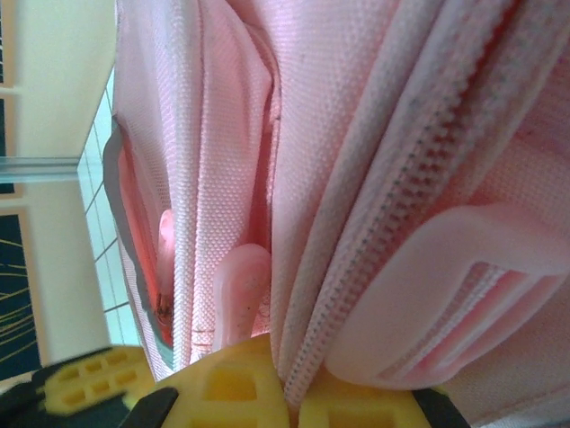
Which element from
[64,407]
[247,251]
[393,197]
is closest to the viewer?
[393,197]

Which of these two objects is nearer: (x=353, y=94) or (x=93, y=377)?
(x=353, y=94)

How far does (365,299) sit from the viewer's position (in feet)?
0.226

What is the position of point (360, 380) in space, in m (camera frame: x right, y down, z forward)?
(0.015, 0.034, 0.071)

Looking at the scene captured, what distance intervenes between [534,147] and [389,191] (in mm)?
33

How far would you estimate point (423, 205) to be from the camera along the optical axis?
65 mm

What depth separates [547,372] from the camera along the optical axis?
0.290 feet

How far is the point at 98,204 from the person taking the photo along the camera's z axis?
2.030ft

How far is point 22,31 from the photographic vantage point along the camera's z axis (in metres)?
0.425

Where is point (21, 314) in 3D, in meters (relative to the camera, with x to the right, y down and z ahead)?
(-0.499, 0.190, 0.661)

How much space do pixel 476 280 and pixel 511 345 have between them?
0.039 meters

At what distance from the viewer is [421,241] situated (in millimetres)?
65

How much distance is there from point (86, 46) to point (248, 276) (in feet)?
1.666

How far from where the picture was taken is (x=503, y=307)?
0.224 ft

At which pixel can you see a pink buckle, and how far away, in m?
(446, 295), 0.065 m

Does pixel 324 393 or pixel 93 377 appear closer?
pixel 324 393

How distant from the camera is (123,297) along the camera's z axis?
562 millimetres

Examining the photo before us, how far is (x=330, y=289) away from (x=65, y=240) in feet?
2.644
